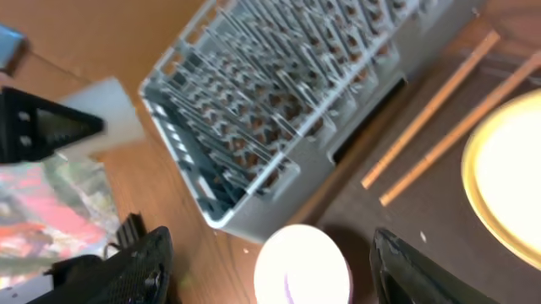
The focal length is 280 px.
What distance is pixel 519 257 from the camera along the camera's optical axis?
25.0cm

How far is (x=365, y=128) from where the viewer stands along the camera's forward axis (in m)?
0.387

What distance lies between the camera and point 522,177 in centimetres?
27.0

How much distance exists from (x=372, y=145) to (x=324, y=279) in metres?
0.185

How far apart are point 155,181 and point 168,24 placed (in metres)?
0.467

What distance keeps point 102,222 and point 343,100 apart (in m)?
0.997

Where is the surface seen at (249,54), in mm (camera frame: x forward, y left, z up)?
(600, 40, 211)

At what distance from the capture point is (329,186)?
1.261ft

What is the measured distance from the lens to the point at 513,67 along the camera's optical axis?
31.7 centimetres

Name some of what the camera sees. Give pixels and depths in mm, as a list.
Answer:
- white bowl (303, 266): 352 mm

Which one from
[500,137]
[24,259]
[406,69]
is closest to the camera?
[500,137]

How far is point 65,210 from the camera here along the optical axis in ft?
2.968

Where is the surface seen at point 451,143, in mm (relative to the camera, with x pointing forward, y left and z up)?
(317, -214, 8)

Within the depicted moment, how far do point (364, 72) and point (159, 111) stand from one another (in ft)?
1.465

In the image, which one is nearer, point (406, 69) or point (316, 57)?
point (406, 69)

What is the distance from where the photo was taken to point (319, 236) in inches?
12.59

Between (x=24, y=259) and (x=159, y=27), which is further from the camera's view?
(x=24, y=259)

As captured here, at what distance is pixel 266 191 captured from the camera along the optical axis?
1.190 feet
